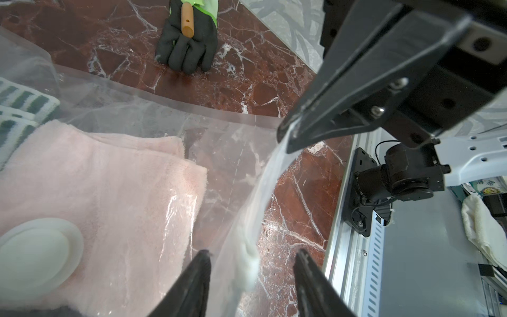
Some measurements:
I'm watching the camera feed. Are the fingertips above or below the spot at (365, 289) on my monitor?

The fingertips appear above the spot at (365, 289) in the photo.

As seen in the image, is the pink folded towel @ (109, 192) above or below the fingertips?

The pink folded towel @ (109, 192) appears above the fingertips in the image.

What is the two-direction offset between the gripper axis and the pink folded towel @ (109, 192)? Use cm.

It's 14.3 cm left and 2.1 cm down.

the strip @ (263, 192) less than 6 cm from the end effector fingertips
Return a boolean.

true

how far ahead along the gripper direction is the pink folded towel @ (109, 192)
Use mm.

Looks like 81 mm.

